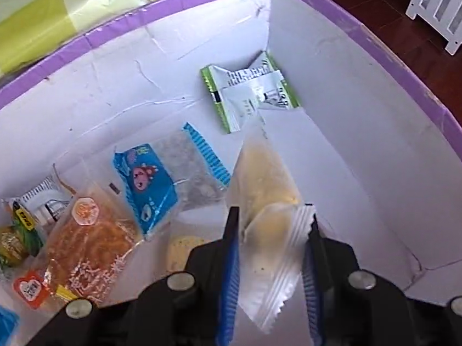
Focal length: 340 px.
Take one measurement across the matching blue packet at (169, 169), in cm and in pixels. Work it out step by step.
Physical size ~ 5.7 cm
Edge pixels: (156, 141), (188, 209)
Size in pixels = sqrt((188 - 156)**2 + (209 - 141)**2) = 75 px
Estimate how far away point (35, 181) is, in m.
0.245
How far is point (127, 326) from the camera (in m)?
0.065
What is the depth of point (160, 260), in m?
0.229
